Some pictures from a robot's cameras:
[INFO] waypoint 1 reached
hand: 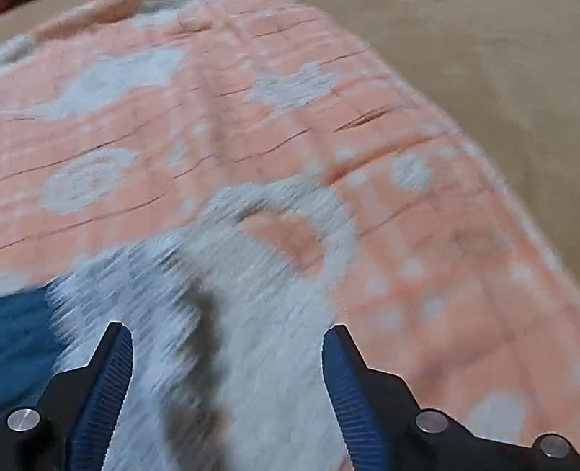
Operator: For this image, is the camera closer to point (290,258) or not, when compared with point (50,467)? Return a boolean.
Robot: False
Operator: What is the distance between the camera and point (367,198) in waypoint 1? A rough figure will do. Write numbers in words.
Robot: Two hundred nineteen millimetres
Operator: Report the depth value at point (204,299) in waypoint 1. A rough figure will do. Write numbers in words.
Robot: One hundred ninety-four millimetres
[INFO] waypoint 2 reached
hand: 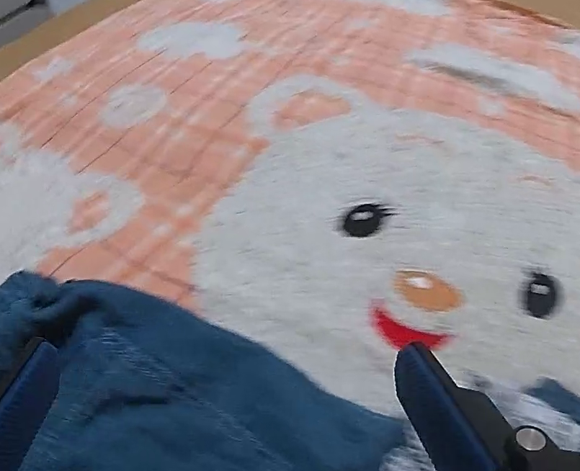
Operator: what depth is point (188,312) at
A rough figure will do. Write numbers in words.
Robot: One hundred eighty-seven millimetres
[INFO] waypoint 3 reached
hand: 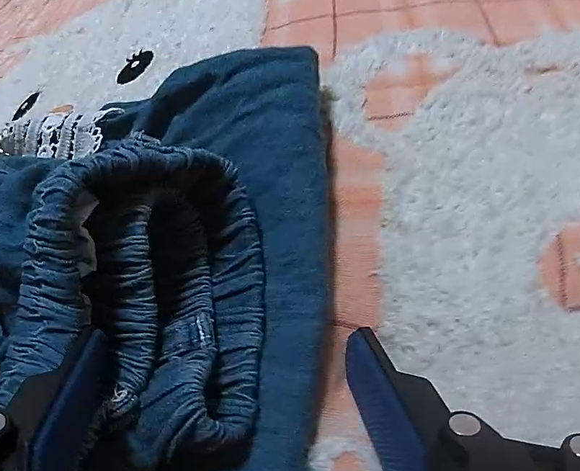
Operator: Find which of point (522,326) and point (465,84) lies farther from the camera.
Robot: Point (465,84)
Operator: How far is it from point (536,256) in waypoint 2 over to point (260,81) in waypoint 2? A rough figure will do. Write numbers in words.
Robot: Two hundred sixty-six millimetres
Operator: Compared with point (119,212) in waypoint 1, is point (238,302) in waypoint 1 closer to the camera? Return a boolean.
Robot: True
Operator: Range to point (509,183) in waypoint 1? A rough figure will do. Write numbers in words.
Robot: Two hundred fifteen millimetres
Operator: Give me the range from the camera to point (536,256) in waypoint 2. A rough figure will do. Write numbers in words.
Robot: Two hundred thirty-four millimetres
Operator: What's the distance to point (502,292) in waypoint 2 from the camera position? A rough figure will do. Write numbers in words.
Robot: Two hundred twenty-two millimetres
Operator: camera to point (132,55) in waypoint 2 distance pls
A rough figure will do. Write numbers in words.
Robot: Four hundred thirty-seven millimetres
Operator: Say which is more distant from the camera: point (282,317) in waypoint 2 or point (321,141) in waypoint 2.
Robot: Point (321,141) in waypoint 2
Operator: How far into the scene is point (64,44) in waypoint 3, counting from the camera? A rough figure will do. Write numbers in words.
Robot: Three hundred twenty-seven millimetres
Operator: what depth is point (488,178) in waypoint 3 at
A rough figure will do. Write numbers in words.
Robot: One hundred thirty-one millimetres
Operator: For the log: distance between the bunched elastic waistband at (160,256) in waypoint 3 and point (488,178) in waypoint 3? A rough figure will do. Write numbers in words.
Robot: One hundred four millimetres
